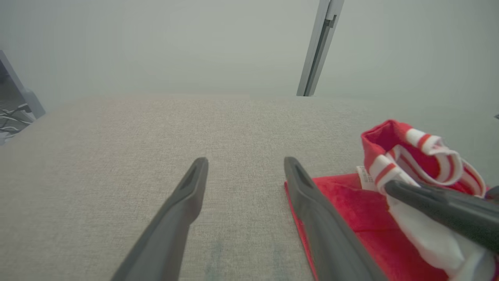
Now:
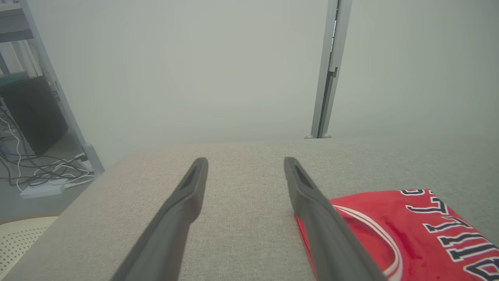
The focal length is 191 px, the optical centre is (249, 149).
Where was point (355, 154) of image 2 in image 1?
[352, 115]
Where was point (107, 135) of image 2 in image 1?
[49, 78]
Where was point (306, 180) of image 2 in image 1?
on the gripper
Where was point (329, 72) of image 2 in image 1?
[326, 21]
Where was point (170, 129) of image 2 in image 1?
[130, 75]
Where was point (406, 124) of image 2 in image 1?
[395, 92]
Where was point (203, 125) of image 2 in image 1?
[172, 74]
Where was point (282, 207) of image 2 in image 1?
[267, 174]
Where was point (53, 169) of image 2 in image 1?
out of view
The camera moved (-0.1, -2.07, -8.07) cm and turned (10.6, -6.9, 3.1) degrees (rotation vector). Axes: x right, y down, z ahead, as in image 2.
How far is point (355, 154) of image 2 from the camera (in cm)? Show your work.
Same point in image 1: (352, 115)
Lens distortion: small
Without the rotation = (352, 115) rotated by (-10.6, 6.9, -3.1) degrees = (380, 143)
Shift in x = 380 − 355 = 25 px
Pixels from centre = 380 − 249 = 131 px
Depth = (focal length × move right − pixels from centre × move ahead) / shift = (191 × (-0.1) − 131 × (-8.07)) / 25 = (-19.1 − (-1057.17)) / 25 = 1038.07 / 25 = 41.5 cm
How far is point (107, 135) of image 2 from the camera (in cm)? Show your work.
Same point in image 1: (49, 78)
Lens distortion: too large to triangulate
Estimated depth ≈ 78.6 cm
